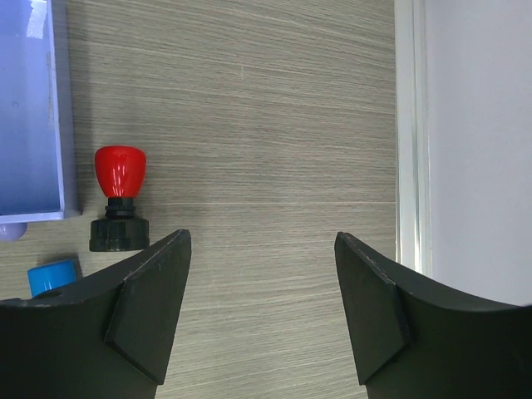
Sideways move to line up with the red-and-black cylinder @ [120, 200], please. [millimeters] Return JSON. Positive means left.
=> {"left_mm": 103}
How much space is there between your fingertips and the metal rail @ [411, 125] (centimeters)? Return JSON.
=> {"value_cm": 31.1}
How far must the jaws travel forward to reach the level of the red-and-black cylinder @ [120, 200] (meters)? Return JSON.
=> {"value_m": 0.067}
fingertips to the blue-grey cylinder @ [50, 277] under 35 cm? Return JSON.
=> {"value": true}
